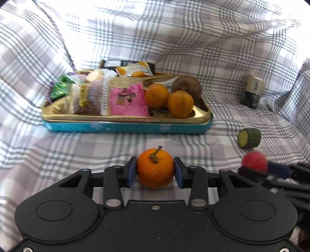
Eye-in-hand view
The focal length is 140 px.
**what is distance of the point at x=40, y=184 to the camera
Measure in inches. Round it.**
5 in.

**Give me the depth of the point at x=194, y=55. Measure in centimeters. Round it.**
35 cm.

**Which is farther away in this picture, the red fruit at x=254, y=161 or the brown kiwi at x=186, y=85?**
The brown kiwi.

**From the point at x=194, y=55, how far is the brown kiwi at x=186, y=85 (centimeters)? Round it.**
17 cm.

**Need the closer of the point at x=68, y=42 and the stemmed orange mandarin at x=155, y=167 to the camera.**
The stemmed orange mandarin at x=155, y=167.

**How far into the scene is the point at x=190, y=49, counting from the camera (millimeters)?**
330 mm.

